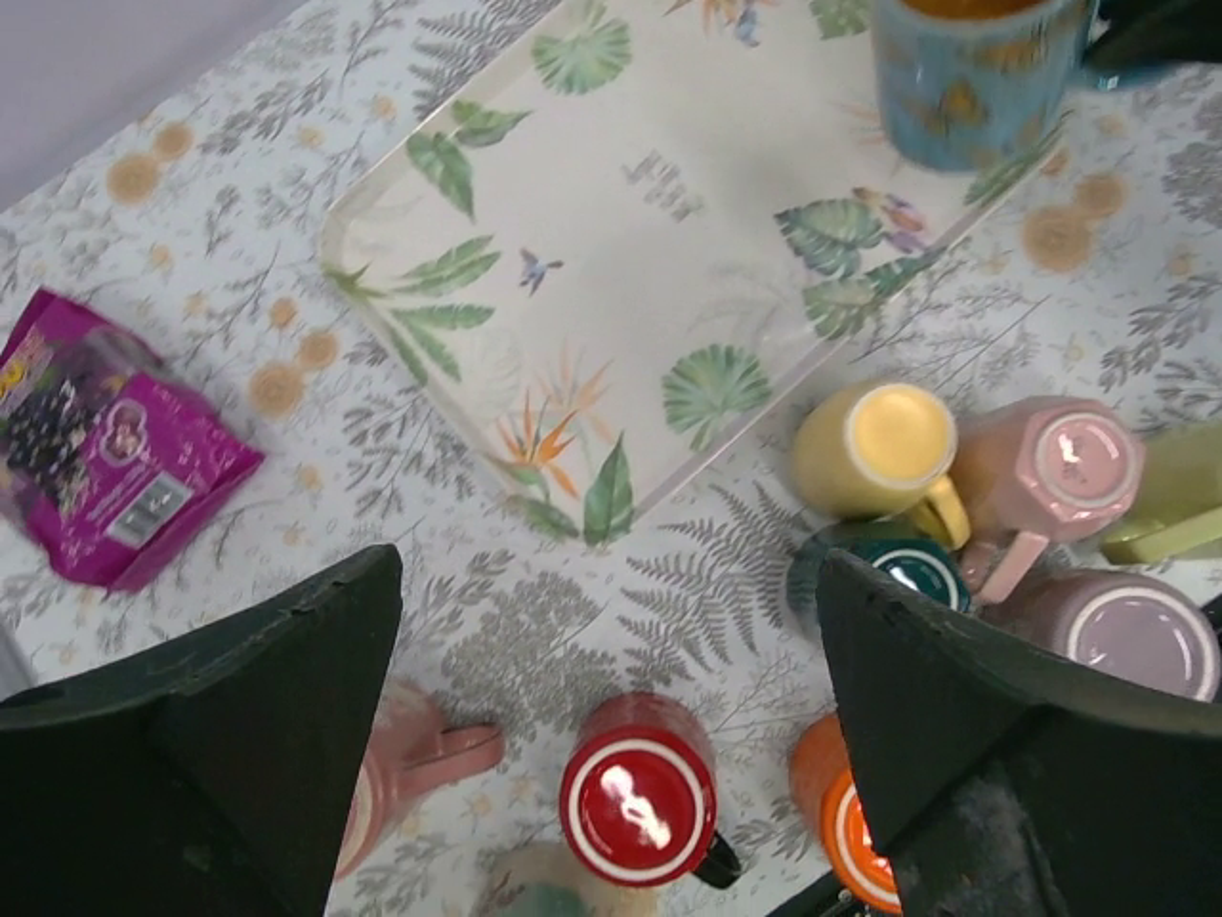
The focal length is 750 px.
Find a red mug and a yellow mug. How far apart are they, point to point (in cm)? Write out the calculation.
Red mug: at (638, 791), depth ~ 38.0 cm
Yellow mug: at (871, 457), depth ~ 37.6 cm
Difference in the image plane ~ 20.8 cm
Depth difference = 38.0 - 37.6 = 0.4 cm
Straight-line distance = sqrt(difference in the image plane**2 + depth difference**2) = sqrt(20.8**2 + 0.4**2) = 20.8 cm
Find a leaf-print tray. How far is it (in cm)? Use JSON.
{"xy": [646, 220], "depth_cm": 50.1}
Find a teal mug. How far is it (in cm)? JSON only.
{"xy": [969, 86], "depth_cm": 29.0}
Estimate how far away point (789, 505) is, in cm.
47.7
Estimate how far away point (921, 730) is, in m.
0.098
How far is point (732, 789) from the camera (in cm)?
45.9
